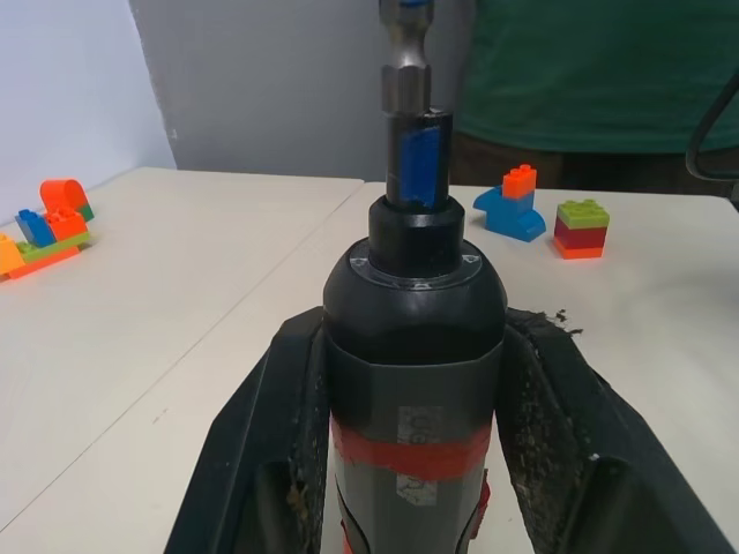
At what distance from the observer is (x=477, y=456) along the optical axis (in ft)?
0.29

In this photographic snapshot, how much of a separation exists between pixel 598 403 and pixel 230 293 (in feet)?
1.10

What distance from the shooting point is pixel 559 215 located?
374 millimetres

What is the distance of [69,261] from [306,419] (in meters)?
0.47

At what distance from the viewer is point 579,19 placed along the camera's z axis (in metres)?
0.51

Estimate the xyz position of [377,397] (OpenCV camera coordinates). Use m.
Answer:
(0.001, 0.020, 0.077)

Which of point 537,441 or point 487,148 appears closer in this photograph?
point 537,441

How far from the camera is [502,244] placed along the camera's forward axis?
404mm

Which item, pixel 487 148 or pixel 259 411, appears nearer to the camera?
pixel 259 411

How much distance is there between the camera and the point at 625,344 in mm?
280

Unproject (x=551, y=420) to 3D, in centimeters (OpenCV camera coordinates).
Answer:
(2.6, 2.1, 6.6)

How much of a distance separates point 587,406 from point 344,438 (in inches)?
1.76

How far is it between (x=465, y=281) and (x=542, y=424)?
0.081 ft

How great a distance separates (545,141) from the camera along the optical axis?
0.60m

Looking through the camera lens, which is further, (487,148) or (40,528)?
(487,148)

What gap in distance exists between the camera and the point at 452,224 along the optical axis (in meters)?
0.07

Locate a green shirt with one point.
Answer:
[601, 70]

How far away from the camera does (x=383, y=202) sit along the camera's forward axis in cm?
7.6
